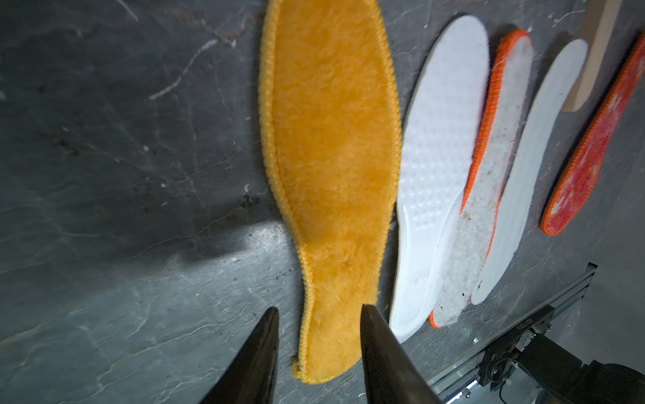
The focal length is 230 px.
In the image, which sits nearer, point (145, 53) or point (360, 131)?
point (145, 53)

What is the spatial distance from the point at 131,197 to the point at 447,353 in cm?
34.1

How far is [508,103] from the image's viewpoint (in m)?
0.158

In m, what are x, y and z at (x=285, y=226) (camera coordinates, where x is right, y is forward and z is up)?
(-0.020, 0.122, -0.012)

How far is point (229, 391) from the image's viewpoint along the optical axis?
0.181ft

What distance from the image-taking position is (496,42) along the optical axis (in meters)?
0.151

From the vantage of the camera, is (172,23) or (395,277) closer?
(172,23)

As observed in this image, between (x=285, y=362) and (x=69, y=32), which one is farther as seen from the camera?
(x=285, y=362)

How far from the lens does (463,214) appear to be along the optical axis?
0.600 ft

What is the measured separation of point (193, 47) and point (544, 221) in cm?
38.0

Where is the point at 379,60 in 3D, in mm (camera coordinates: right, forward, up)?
(28, 108, 64)

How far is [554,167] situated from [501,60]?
191 mm

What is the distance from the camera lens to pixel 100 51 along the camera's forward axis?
7.2 centimetres

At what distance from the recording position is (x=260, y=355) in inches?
2.72

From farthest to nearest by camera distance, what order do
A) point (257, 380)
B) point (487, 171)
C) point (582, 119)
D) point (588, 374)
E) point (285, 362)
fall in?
point (588, 374) → point (582, 119) → point (487, 171) → point (285, 362) → point (257, 380)

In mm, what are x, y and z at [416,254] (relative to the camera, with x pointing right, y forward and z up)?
(70, 172, -36)

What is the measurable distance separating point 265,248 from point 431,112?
123 mm

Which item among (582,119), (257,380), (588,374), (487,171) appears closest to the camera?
(257,380)

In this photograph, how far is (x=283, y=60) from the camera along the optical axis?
0.092 meters

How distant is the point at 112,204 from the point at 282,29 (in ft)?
0.302

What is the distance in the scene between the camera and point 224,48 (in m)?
0.086

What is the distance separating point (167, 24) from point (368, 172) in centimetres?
10.1

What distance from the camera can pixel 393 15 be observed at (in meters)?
0.112
